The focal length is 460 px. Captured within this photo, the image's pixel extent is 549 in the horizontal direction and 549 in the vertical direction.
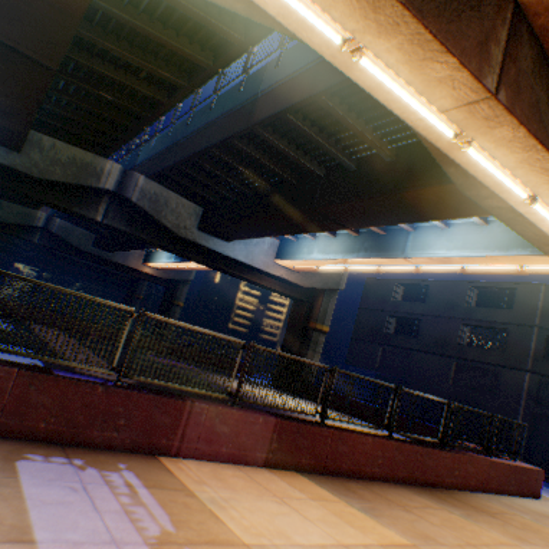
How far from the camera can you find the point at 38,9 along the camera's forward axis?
991 cm

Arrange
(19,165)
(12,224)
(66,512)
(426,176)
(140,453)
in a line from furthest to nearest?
(12,224) > (19,165) > (426,176) > (140,453) > (66,512)

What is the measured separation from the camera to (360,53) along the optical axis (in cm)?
594

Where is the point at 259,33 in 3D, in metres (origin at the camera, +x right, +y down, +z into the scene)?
(-0.33, -5.69, 10.80)

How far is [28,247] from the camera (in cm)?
5931

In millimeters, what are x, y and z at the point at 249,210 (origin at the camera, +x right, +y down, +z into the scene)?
(-1120, -2987, 21373)

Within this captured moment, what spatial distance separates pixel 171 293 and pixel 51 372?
47.8 metres

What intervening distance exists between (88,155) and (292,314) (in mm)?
16860

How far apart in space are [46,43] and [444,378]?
32.2m

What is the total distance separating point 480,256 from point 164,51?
42.1ft

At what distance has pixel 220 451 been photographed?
8.37 m

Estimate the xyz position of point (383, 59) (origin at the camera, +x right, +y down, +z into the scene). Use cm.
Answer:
(146, -287, 604)

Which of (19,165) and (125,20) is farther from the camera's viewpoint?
(19,165)

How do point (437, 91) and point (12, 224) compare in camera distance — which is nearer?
point (437, 91)

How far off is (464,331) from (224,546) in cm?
3348

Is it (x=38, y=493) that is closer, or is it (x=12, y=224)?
(x=38, y=493)

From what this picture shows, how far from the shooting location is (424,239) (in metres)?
19.4

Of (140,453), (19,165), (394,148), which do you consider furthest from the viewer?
(19,165)

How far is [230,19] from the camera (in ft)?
36.6

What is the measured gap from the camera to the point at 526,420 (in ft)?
94.6

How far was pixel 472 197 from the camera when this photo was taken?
1056cm

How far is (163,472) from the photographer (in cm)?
692

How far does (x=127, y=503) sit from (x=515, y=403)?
30144 mm
